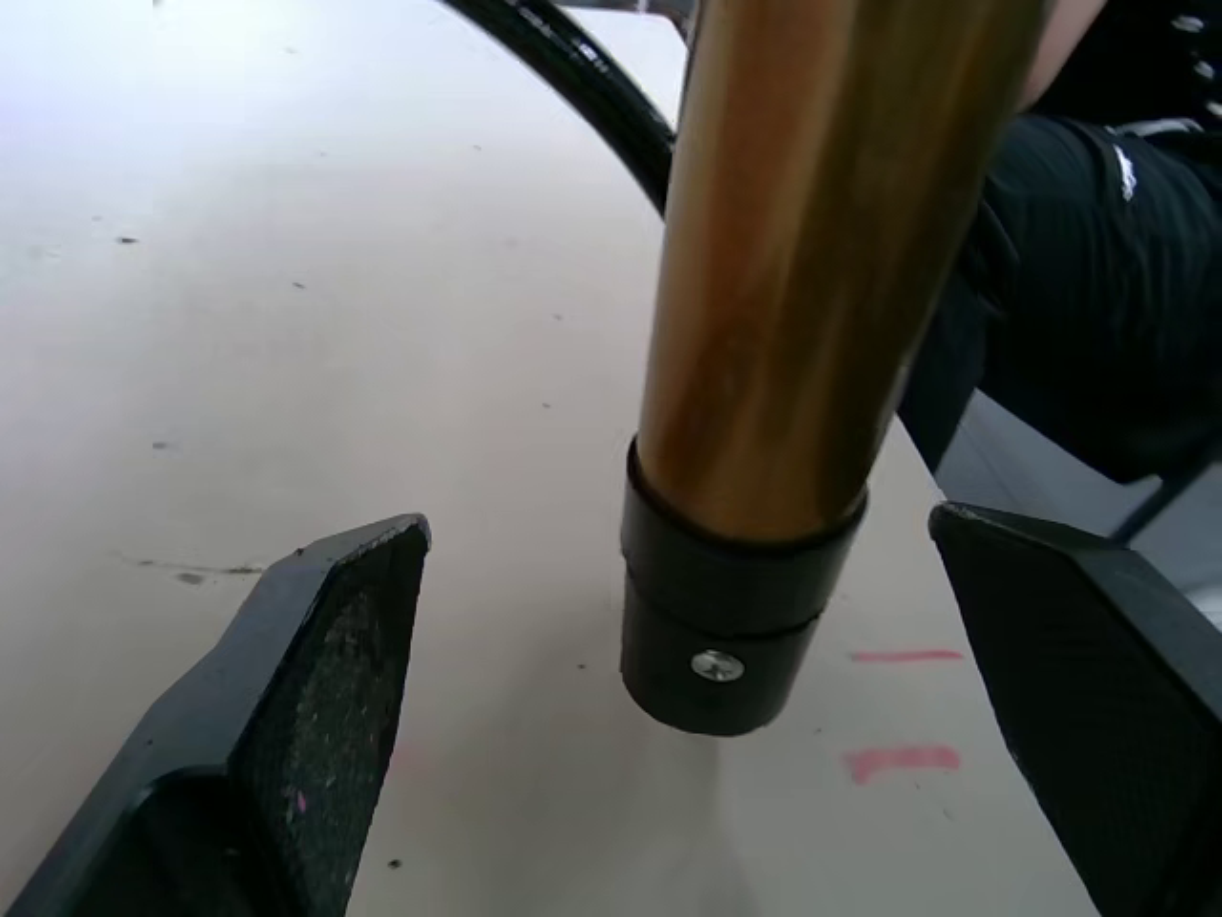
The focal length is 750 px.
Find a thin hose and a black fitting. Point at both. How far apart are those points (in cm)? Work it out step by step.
Thin hose: pixel (548, 42), depth ≈ 8.3 cm
Black fitting: pixel (722, 612), depth ≈ 8.4 cm
Gap in the image plane ≈ 6.7 cm
Depth gap = 8.4 - 8.3 = 0.1 cm
Straight-line distance = √(gap in the image plane² + depth gap²) = √(6.7² + 0.1²) = 6.7 cm
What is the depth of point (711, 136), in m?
0.061
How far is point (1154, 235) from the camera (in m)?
0.663
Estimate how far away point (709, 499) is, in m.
0.078
